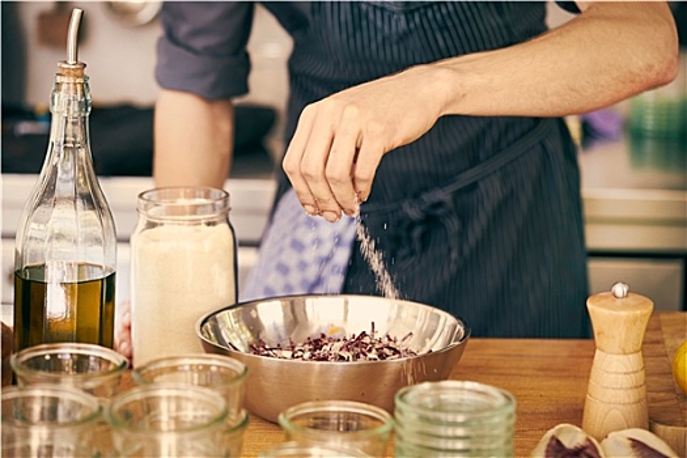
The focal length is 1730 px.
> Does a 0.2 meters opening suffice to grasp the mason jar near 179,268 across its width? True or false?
True
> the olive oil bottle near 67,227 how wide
0.08 meters
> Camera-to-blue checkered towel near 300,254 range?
1.93 meters
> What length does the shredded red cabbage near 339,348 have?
0.14 meters
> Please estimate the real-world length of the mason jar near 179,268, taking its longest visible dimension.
0.15 meters
